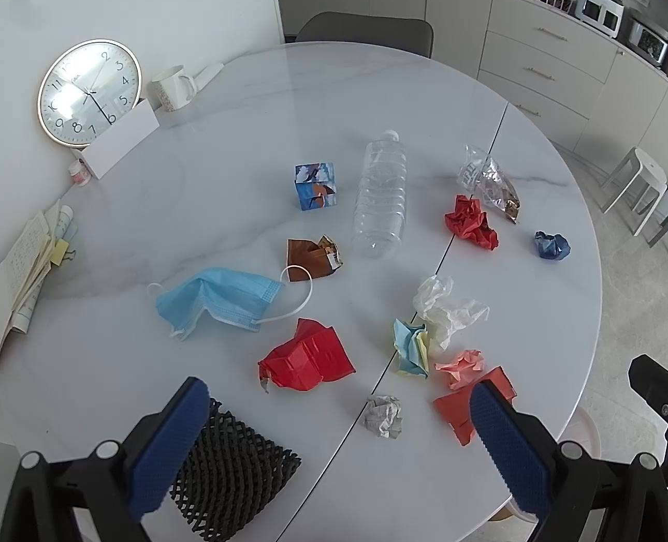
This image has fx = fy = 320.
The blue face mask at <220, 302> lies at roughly 32 cm from the camera.
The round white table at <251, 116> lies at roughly 57 cm from the camera.
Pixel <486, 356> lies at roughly 31 cm from the camera.
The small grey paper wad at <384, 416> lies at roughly 26 cm from the camera.
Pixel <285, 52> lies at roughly 78 cm from the camera.
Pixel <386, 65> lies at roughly 68 cm from the camera.
